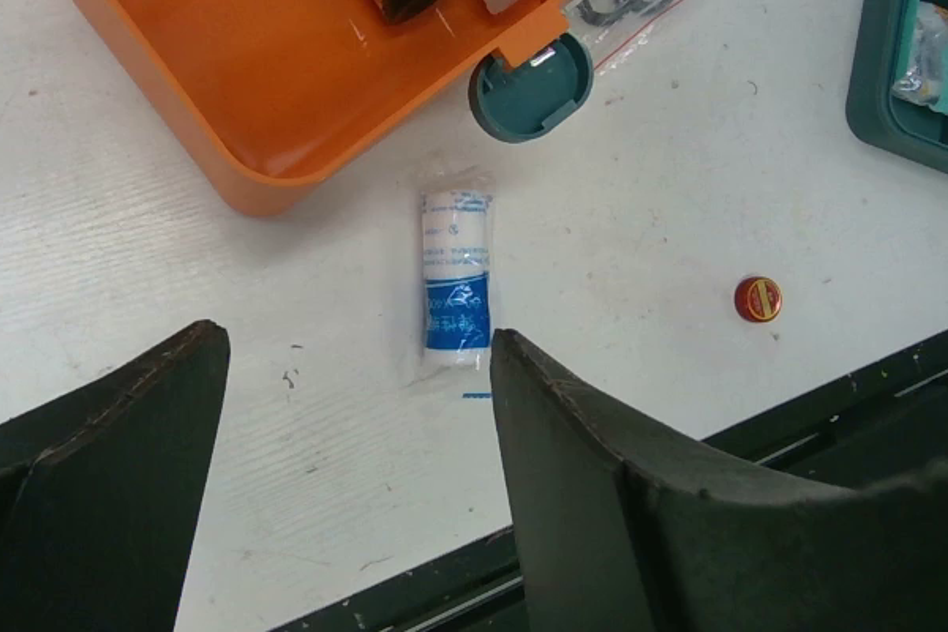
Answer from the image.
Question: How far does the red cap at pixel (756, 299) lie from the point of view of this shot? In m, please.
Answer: 0.382 m.

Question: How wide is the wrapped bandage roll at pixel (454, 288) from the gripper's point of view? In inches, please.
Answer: 1.3 in.

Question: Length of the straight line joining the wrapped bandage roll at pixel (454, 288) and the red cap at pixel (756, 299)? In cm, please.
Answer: 18.8 cm.

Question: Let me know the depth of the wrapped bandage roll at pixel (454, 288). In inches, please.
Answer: 12.6 in.

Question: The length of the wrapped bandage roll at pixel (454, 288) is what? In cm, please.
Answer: 8.7 cm.

